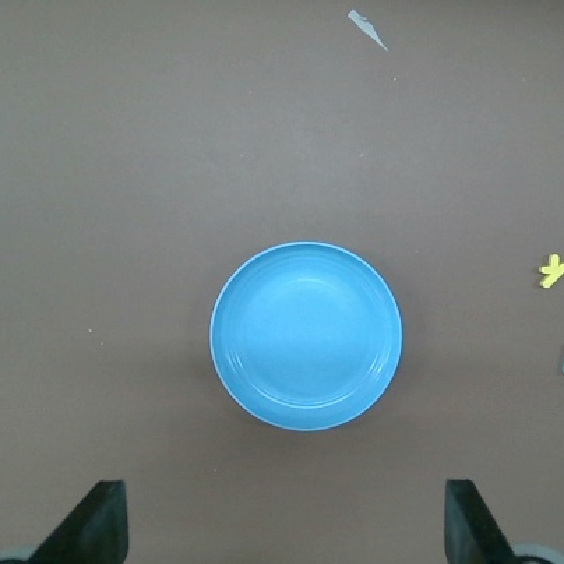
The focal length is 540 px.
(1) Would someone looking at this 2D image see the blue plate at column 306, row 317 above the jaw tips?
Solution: Yes.
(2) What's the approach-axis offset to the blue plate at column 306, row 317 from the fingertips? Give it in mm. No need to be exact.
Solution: Something like 409 mm.
